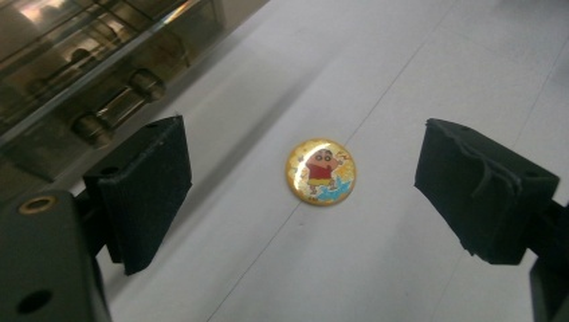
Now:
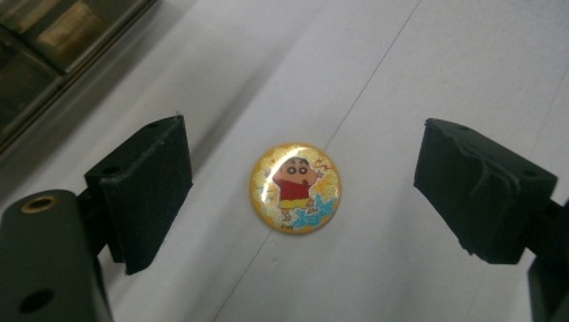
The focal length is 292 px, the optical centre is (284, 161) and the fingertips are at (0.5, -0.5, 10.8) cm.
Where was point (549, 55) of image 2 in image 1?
[523, 91]
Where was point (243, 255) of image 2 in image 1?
[277, 218]
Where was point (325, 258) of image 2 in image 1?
[341, 225]
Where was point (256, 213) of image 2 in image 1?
[290, 187]
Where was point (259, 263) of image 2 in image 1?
[289, 225]
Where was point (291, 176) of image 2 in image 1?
[318, 162]
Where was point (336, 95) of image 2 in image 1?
[355, 108]
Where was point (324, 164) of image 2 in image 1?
[343, 155]
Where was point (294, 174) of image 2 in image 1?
[320, 160]
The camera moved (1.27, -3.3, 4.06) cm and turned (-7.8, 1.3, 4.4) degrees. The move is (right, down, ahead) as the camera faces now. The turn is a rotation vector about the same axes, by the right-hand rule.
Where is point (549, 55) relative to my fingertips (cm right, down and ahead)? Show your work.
Match in image 1: (523, 91)
Lens distortion: small
Without the rotation = (523, 91) rotated by (7.8, -1.3, -4.4) degrees = (515, 30)
Shift in x = 515 − 549 = -34 px
Pixels from centre = 515 − 284 = 231 px
Depth = (focal length × move right − pixels from centre × move ahead) / shift = (292 × 1.27 − 231 × 4.06) / (-34) = (370.84 − 937.86) / (-34) = -567.02 / (-34) = 16.7 cm
Right of the camera = (x − centre x) × depth / focal length = (549 − 284) × 16.7 / 292 = 15.2 cm
Down from the camera = (y − centre y) × depth / focal length = (55 − 161) × 16.7 / 292 = -6.1 cm
From the fingertips = (right, down, depth) − fingertips = (15.2, -6.1, 16.7) − (0.5, -0.5, 10.8) = (14.7, -5.6, 5.9) cm
Would closing now pinch that exact spot? no
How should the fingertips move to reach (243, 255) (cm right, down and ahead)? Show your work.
Match in image 1: (277, 218)
Lens distortion: small
Without the rotation = (277, 218) rotated by (7.8, -1.3, -4.4) degrees = (273, 178)
Shift in y = 178 − 255 = -77 px
Pixels from centre = 178 − 161 = 17 px
Depth = (focal length × move down − pixels from centre × move ahead) / shift = (292 × (-3.3) − 17 × 4.06) / (-77) = (-963.6 − 69.02) / (-77) = -1032.62 / (-77) = 13.4 cm
Right of the camera = (x − centre x) × depth / focal length = (243 − 284) × 13.4 / 292 = -1.9 cm
Down from the camera = (y − centre y) × depth / focal length = (255 − 161) × 13.4 / 292 = 4.3 cm
From the fingertips = (right, down, depth) − fingertips = (-1.9, 4.3, 13.4) − (0.5, -0.5, 10.8) = (-2.4, 4.8, 2.6) cm
Would closing now pinch that exact spot? no
